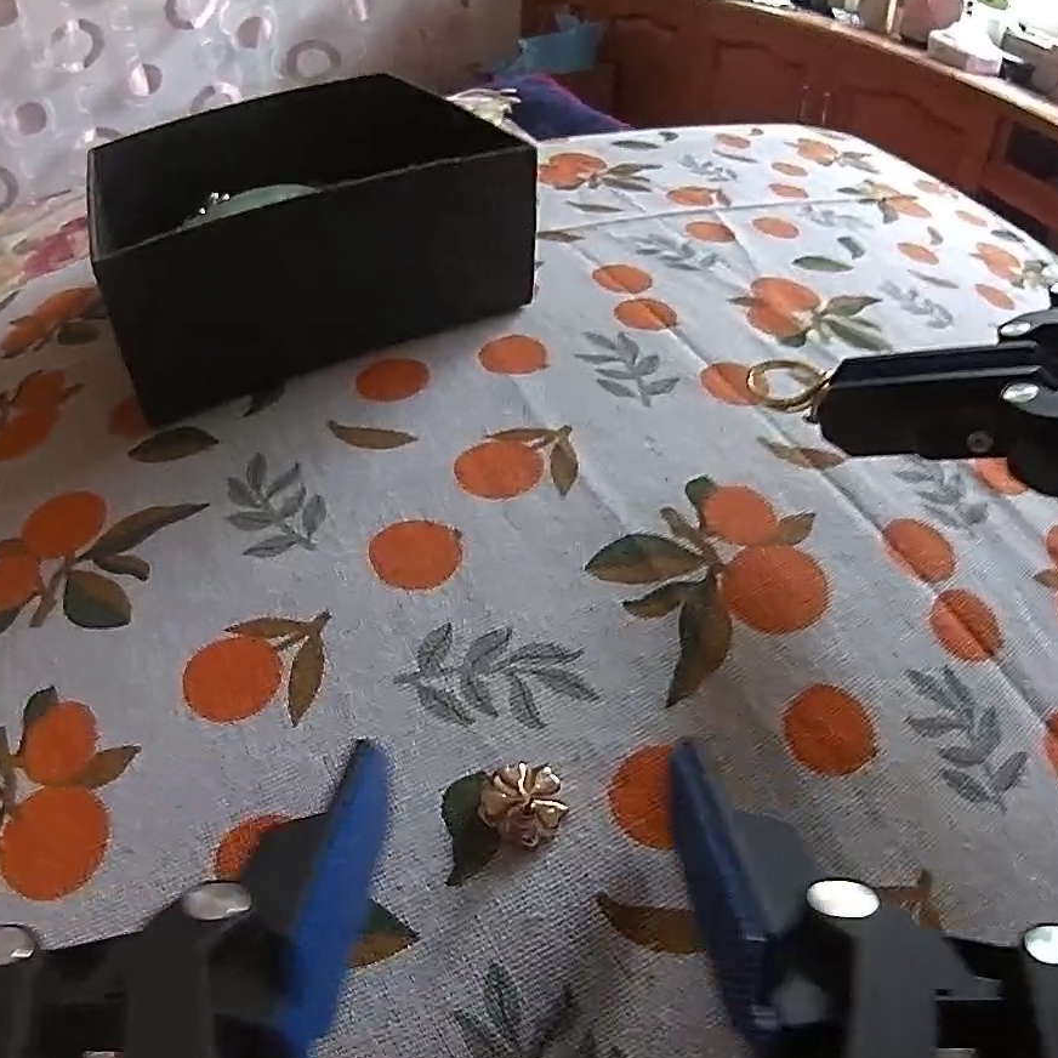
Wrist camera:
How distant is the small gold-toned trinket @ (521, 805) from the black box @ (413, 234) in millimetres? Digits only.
153
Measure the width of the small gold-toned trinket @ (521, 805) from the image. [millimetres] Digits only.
15
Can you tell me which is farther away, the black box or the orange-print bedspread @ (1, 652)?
black box
